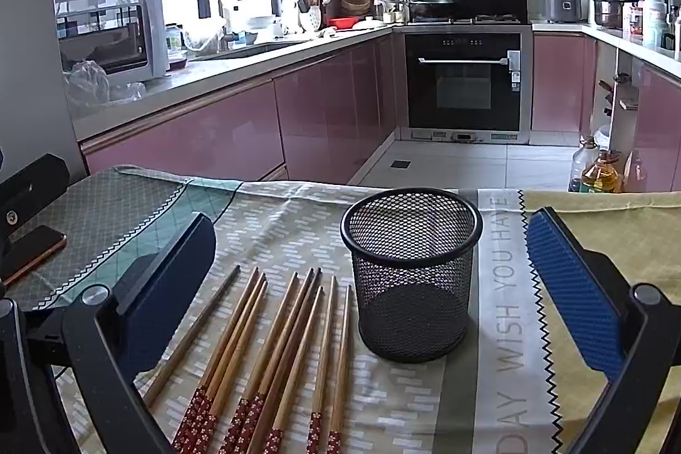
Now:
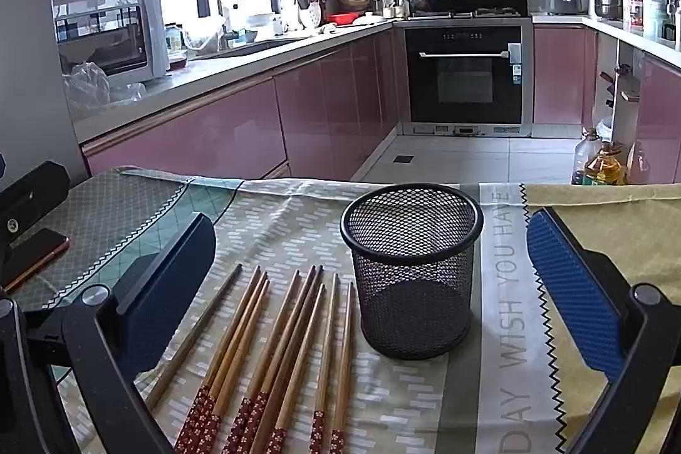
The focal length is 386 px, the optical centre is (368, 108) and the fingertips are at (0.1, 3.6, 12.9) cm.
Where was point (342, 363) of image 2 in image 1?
[340, 365]
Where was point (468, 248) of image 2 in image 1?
[466, 252]
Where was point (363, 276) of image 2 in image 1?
[362, 278]
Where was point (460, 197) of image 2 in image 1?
[459, 202]
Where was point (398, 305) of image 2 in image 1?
[397, 307]
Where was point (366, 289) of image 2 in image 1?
[365, 291]
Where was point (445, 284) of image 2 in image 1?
[443, 288]
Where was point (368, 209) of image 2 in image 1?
[367, 212]
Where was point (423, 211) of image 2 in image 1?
[422, 215]
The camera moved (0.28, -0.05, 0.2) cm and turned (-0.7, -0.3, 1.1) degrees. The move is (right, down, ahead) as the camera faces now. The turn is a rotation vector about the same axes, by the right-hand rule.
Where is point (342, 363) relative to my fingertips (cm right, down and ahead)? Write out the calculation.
Same point in image 1: (340, 365)
Lens distortion: too large to triangulate
Depth ~ 22.0 cm
Right of the camera ~ -1.8 cm
Down from the camera ~ 17.3 cm
Offset = (right, down, depth) - fingertips = (-1.8, 17.3, 22.0) - (0.1, 3.6, 12.9) = (-1.9, 13.7, 9.1) cm
Is that point where the fingertips would close? no
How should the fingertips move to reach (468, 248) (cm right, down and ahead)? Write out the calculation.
Same point in image 1: (466, 252)
Lens distortion: small
Corrected for the turn = (466, 252) rotated by (0.7, 0.3, -1.1) degrees = (470, 245)
Parallax in y = 245 - 248 = -3 px, too small to triangulate
Depth ~ 20.9 cm
Right of the camera ~ 5.8 cm
Down from the camera ~ 8.1 cm
Offset = (right, down, depth) - fingertips = (5.8, 8.1, 20.9) - (0.1, 3.6, 12.9) = (5.7, 4.5, 8.0) cm
Is that point where the fingertips would close? no
